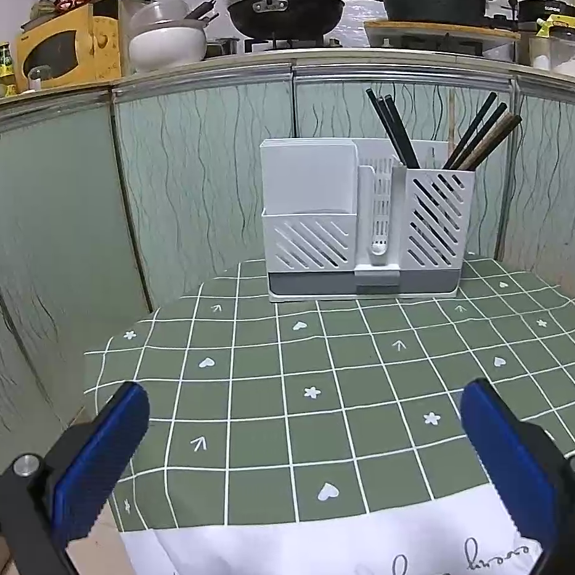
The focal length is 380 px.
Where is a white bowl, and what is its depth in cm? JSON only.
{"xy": [167, 47], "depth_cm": 68.3}
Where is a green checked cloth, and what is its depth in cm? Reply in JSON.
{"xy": [294, 411], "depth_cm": 31.0}
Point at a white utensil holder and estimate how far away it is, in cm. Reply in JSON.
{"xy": [403, 244], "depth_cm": 42.0}
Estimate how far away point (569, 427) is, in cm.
25.9
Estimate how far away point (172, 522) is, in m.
0.216
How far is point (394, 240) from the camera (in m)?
0.425
